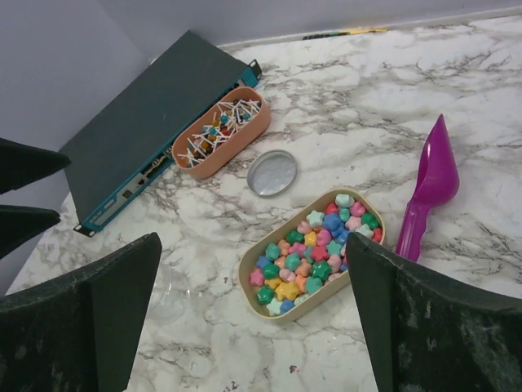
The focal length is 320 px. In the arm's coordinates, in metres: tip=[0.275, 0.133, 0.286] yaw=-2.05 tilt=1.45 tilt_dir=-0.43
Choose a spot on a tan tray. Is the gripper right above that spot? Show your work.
Tan tray: pixel (247, 265)
Where the gripper would land: (358, 333)
Error right in the image ≈ -0.127 m
Error up in the image ≈ 0.093 m
Image right, in the arm's axes = (cos(yaw), sin(yaw)) = (cos(-2.05), sin(-2.05)) = (-0.461, -0.887)
Image up, in the arm's axes = (-sin(yaw), cos(yaw)) = (0.887, -0.461)
Move = error right × image right + error up × image up = -0.127 × (-0.461, -0.887) + 0.093 × (0.887, -0.461) = (0.141, 0.070) m
New position = tip + move = (0.275, 0.133) + (0.141, 0.070) = (0.416, 0.203) m
Length of the move = √(0.141² + 0.070²) = 0.157 m
Lined up (within 0.02 m)? 0.157 ≥ 0.02, so no
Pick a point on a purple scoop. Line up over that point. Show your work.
Purple scoop: pixel (437, 177)
Where the gripper would land: (358, 333)
Error right in the image ≈ 0.120 m
Error up in the image ≈ 0.141 m
Image right, in the arm's axes = (cos(yaw), sin(yaw)) = (cos(-2.05), sin(-2.05)) = (-0.461, -0.887)
Image up, in the arm's axes = (-sin(yaw), cos(yaw)) = (0.887, -0.461)
Move = error right × image right + error up × image up = 0.120 × (-0.461, -0.887) + 0.141 × (0.887, -0.461) = (0.070, -0.171) m
New position = tip + move = (0.275, 0.133) + (0.070, -0.171) = (0.345, -0.038) m
Length of the move = √(0.070² + (-0.171)²) = 0.185 m
Lined up before the move (within 0.02 m)? 0.185 ≥ 0.02, so no
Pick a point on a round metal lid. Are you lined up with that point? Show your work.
Round metal lid: pixel (272, 173)
Where the gripper would land: (358, 333)
Error right in the image ≈ -0.095 m
Error up in the image ≈ 0.250 m
Image right, in the arm's axes = (cos(yaw), sin(yaw)) = (cos(-2.05), sin(-2.05)) = (-0.461, -0.887)
Image up, in the arm's axes = (-sin(yaw), cos(yaw)) = (0.887, -0.461)
Move = error right × image right + error up × image up = -0.095 × (-0.461, -0.887) + 0.250 × (0.887, -0.461) = (0.266, -0.031) m
New position = tip + move = (0.275, 0.133) + (0.266, -0.031) = (0.541, 0.102) m
Length of the move = √(0.266² + (-0.031)²) = 0.268 m
Lined up (within 0.02 m)? 0.268 ≥ 0.02, so no
